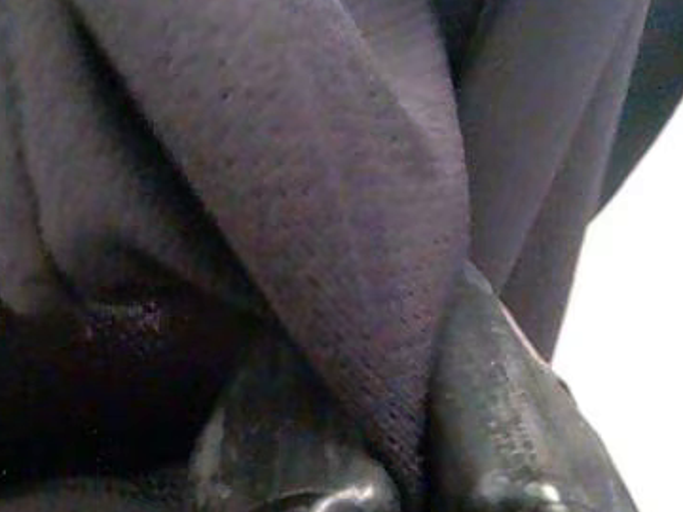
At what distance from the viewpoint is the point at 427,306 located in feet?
0.207

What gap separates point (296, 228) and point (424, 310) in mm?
13

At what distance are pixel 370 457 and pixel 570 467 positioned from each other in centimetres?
1.5

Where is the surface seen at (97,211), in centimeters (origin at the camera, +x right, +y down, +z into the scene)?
(-2.1, -0.4, 6.3)

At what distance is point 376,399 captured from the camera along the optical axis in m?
0.061

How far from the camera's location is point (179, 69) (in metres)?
0.056

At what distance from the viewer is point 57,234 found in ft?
0.212

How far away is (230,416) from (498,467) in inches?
0.82

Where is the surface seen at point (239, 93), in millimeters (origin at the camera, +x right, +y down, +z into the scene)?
(-8, -12, 56)

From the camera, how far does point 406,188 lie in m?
0.062

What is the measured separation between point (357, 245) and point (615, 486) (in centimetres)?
2.7

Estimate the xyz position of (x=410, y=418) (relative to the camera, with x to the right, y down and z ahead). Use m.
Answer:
(0.006, 0.013, 0.062)

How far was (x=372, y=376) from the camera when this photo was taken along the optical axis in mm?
60

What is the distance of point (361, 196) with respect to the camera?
59mm

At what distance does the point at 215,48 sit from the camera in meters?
0.056

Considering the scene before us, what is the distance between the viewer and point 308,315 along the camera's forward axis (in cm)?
5.9
